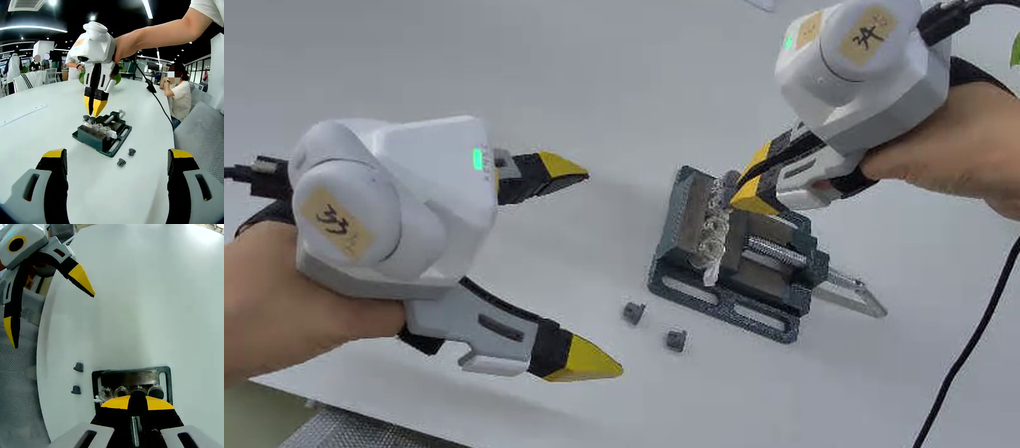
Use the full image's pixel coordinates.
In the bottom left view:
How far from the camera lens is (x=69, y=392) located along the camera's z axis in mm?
211

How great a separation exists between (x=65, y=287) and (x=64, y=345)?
0.160 meters

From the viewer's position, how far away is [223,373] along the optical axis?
5.92 inches

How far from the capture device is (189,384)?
166 mm

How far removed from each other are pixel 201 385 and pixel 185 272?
0.876 feet

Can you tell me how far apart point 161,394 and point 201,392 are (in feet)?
0.374

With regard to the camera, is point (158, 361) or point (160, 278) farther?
point (160, 278)

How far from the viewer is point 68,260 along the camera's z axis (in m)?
0.130

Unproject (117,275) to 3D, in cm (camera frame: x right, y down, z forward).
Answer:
(0.8, -14.5, 26.0)

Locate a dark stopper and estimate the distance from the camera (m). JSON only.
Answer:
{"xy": [156, 392], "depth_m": 0.124}

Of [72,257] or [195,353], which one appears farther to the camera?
[195,353]

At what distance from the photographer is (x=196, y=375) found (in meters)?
0.167

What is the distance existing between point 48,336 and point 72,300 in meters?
0.101

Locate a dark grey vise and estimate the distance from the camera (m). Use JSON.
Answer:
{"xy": [163, 376], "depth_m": 0.180}

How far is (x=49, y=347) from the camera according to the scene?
9.75 inches

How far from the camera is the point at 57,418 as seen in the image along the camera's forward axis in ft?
0.661

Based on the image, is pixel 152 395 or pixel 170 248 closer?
pixel 152 395

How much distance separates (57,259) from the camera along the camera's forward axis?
125 millimetres

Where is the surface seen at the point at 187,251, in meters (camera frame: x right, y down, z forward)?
(0.217, -0.273, 0.248)
